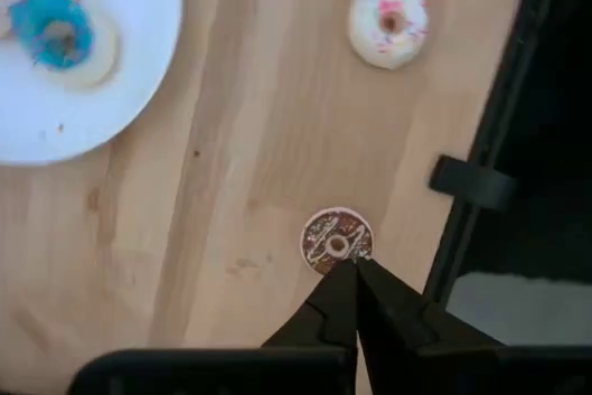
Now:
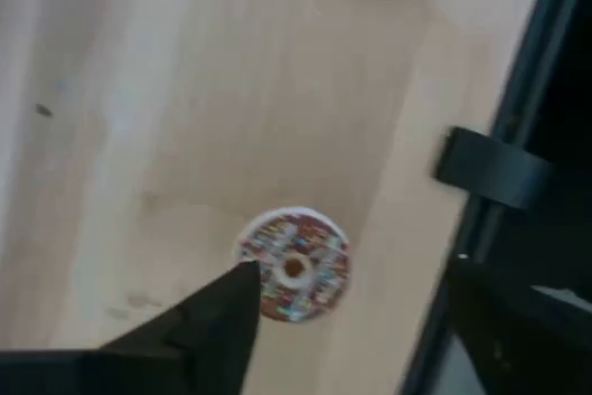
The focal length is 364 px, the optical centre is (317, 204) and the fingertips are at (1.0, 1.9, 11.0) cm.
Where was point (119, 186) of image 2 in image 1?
[235, 196]
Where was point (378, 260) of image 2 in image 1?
[392, 240]
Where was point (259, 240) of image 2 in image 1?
[317, 227]
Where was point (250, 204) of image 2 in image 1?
[311, 205]
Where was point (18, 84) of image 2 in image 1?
[184, 139]
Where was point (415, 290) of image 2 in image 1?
[419, 262]
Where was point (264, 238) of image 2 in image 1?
[320, 226]
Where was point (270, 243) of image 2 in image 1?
[323, 229]
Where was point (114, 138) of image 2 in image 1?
[232, 167]
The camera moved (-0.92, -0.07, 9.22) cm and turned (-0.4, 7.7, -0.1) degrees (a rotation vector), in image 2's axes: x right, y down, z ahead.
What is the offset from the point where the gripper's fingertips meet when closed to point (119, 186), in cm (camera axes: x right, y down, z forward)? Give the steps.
In image 1: (235, 196)
Lens distortion: small
Corrected for the turn = (235, 196) rotated by (0.4, -7.7, 0.1) degrees = (182, 193)
Parallax in x = 182 - 119 = 63 px
Pixels from centre = 182 - 317 = -135 px
Depth = (focal length · move right - pixels from centre · move ahead) / parallax = (364 · (-0.92) - (-135) · 9.22) / 63 = (-334.88 - (-1244.7)) / 63 = 909.82 / 63 = 14.4 cm
Right of the camera = (x - centre x) · depth / focal length = (119 - 317) · 14.4 / 364 = -7.8 cm
Down from the camera = (y - centre y) · depth / focal length = (186 - 204) · 14.4 / 364 = -0.7 cm
Offset = (right, down, depth) - fingertips = (-7.8, -0.7, 14.4) - (1.0, 1.9, 11.0) = (-8.8, -2.6, 3.4) cm
Would closing now pinch that exact spot? no
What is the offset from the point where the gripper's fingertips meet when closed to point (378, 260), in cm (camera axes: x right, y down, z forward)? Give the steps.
In image 1: (392, 240)
Lens distortion: small
Corrected for the turn = (392, 240) rotated by (0.4, -7.7, 0.1) degrees = (342, 237)
Parallax in x = 342 - 378 = -36 px
Pixels from centre = 342 - 317 = 25 px
Depth = (focal length · move right - pixels from centre · move ahead) / parallax = (364 · (-0.92) - 25 · 9.22) / (-36) = (-334.88 - 230.5) / (-36) = -565.38 / (-36) = 15.7 cm
Right of the camera = (x - centre x) · depth / focal length = (378 - 317) · 15.7 / 364 = 2.6 cm
Down from the camera = (y - centre y) · depth / focal length = (260 - 204) · 15.7 / 364 = 2.4 cm
Offset = (right, down, depth) - fingertips = (2.6, 2.4, 15.7) - (1.0, 1.9, 11.0) = (1.6, 0.5, 4.7) cm
Would closing now pinch that exact spot? no
